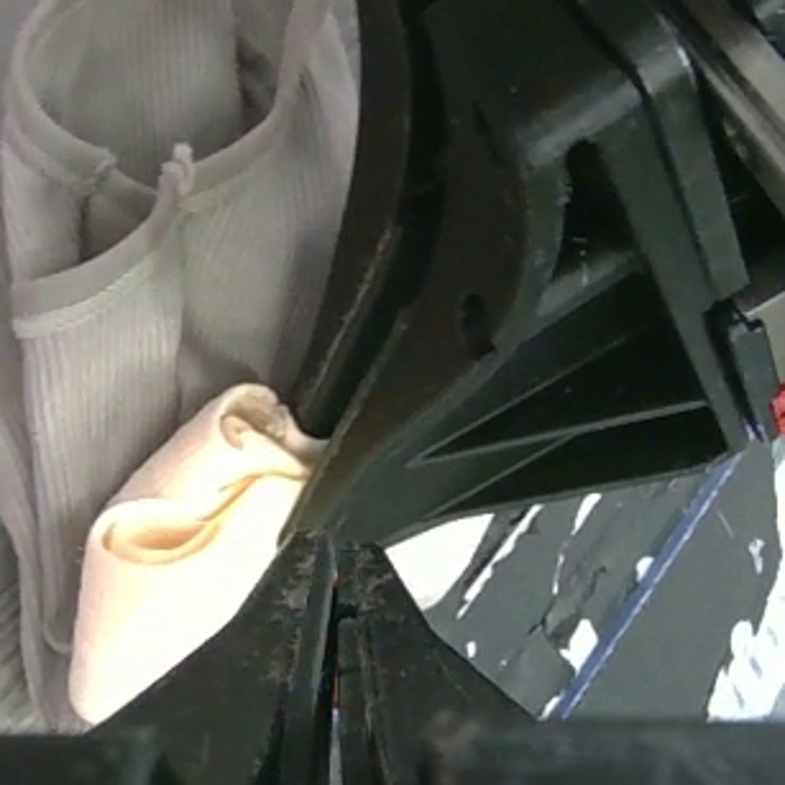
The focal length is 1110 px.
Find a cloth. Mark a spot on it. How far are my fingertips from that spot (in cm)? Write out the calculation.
Where the fingertips would meet: at (328, 551), depth ≈ 14.9 cm
Cloth: at (185, 533), depth ≈ 17.7 cm
Ahead = object depth - fingertip depth = 17.7 - 14.9 = 2.8 cm
Right of the fingertips ≈ -2.3 cm
Down from the fingertips ≈ 0.0 cm
Total distance = √(ahead² + right² + down²) = √(2.8² + (-2.3)² + 0.0²) = 3.6 cm
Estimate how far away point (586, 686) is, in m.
0.273
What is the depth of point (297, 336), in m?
0.204
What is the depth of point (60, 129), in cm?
17.5
